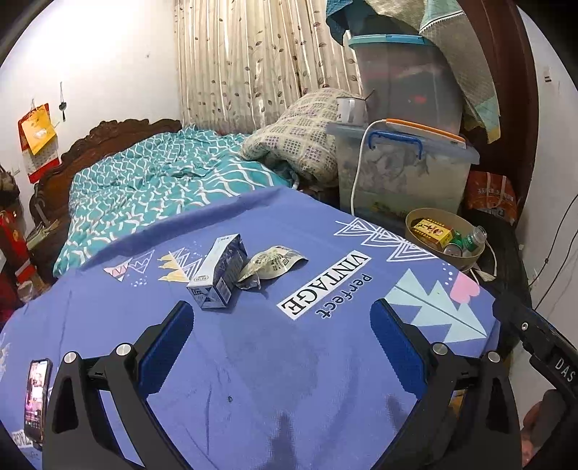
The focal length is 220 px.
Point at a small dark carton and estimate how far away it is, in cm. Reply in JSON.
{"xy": [219, 278], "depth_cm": 27.8}
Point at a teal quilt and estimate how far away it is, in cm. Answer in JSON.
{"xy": [152, 181], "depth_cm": 103.4}
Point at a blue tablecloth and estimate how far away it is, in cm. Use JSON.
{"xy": [253, 380], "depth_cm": 19.8}
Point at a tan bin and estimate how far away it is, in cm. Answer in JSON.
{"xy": [444, 239], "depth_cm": 38.8}
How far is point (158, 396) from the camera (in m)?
0.173
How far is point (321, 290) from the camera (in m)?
0.298
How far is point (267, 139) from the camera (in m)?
0.712
